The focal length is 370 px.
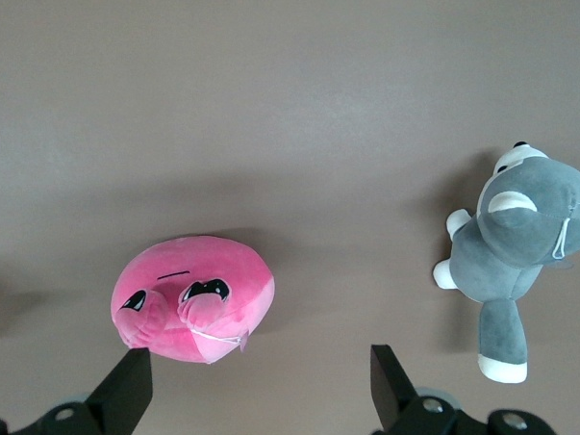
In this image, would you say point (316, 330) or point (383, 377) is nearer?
point (383, 377)

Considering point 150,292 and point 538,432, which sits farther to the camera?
point 150,292

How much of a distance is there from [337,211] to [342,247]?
52 mm

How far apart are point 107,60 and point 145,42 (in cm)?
5.4

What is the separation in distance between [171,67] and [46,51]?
0.157 metres

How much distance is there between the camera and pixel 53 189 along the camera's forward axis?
491 millimetres

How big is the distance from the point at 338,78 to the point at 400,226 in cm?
21.2

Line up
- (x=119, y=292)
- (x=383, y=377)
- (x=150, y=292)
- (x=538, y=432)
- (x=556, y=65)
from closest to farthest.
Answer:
(x=538, y=432) → (x=383, y=377) → (x=150, y=292) → (x=119, y=292) → (x=556, y=65)

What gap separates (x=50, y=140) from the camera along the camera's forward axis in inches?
18.85

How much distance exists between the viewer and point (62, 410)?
0.338 ft

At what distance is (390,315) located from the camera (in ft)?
1.745

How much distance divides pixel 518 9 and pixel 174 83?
1.438ft

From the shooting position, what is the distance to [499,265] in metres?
0.421

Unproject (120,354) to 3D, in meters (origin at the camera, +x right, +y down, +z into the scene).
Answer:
(-0.246, 0.200, 0.536)

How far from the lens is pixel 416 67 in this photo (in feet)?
1.540

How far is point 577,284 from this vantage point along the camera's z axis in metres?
0.525

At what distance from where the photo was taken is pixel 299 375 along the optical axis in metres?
0.548

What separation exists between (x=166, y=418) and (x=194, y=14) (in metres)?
0.568

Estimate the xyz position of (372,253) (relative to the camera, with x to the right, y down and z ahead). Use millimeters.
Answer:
(114, 50, 514)

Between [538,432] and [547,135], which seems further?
[547,135]

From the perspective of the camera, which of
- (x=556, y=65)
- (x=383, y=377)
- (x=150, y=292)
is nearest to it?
(x=383, y=377)

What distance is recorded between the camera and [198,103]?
1.554ft

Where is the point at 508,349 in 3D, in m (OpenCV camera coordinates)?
(0.248, 0.150, 0.421)
